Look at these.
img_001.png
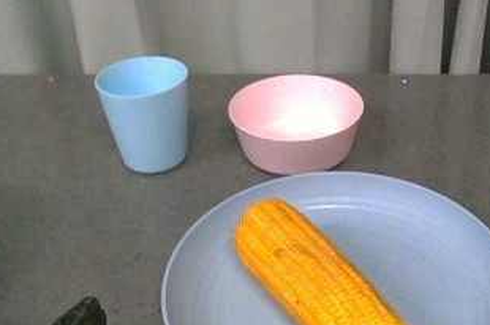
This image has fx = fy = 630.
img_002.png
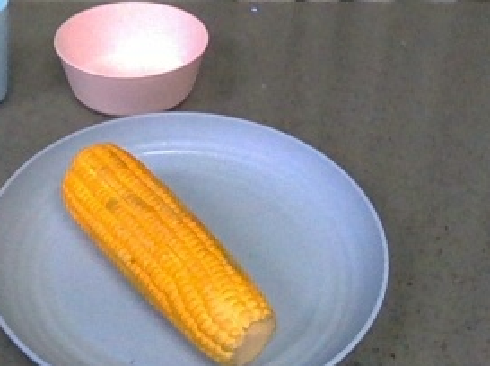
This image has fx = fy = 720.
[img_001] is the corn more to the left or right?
right
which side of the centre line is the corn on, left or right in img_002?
left
